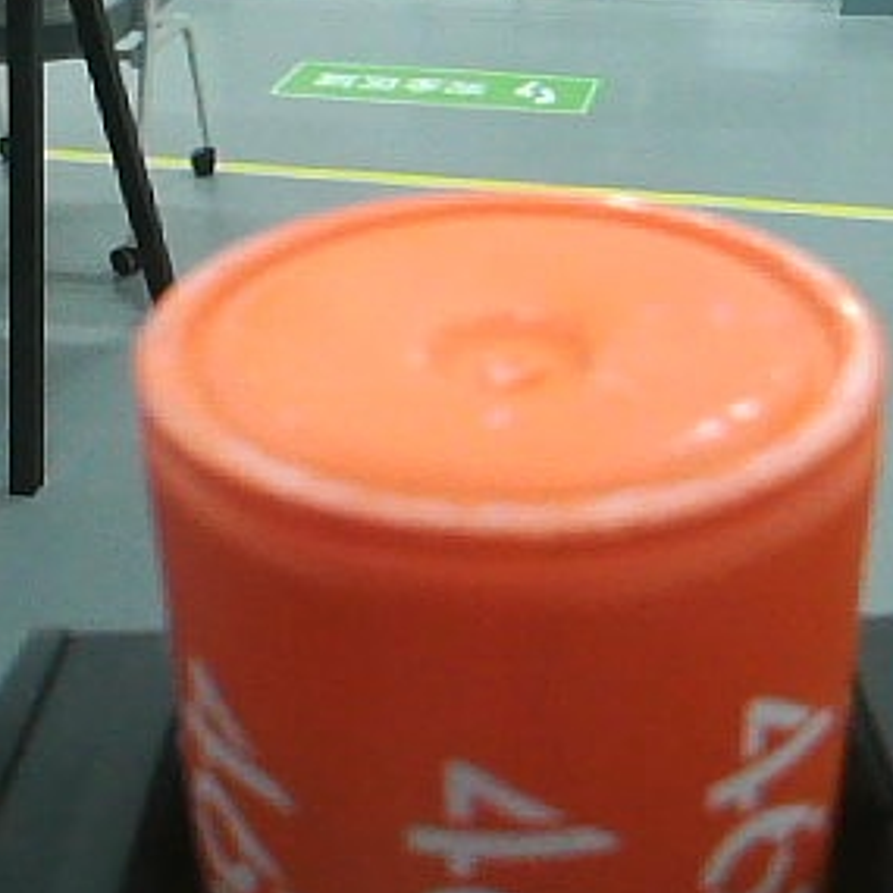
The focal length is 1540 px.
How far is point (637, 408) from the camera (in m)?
0.08
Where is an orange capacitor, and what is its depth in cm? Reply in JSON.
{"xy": [512, 634], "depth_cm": 7.2}
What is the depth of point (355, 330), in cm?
8.7
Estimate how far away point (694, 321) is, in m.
0.09
